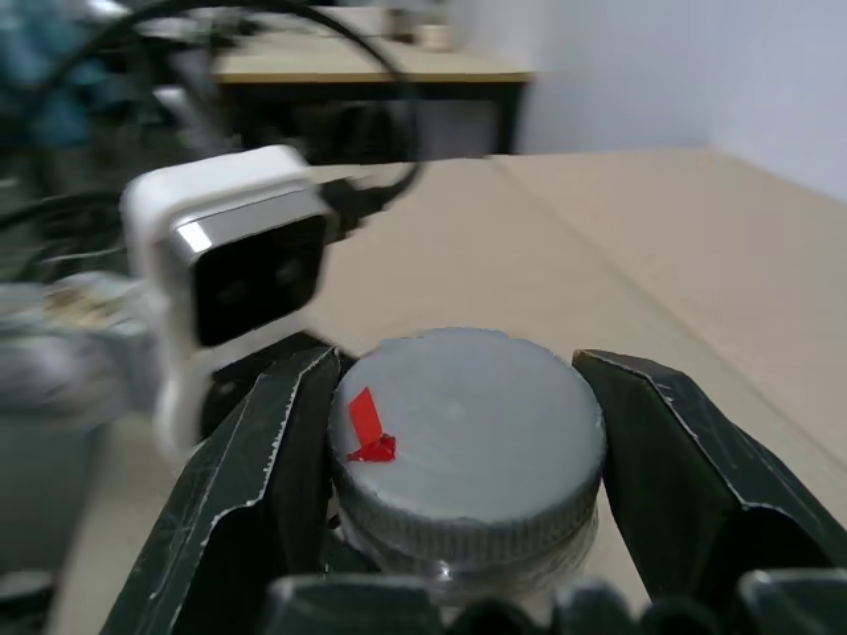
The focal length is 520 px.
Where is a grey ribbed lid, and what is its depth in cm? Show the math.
Location: (492, 479)
Edges: (331, 445), (604, 445)
Size in the image = 604 - 331 = 273 px
Physical size ≈ 4.2 cm
Distance from the camera = focal length * physical size / size in the image = 520 * 4.2 / 273 = 8.0 cm
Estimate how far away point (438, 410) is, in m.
0.086
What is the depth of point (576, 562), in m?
0.083
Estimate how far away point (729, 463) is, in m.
0.061
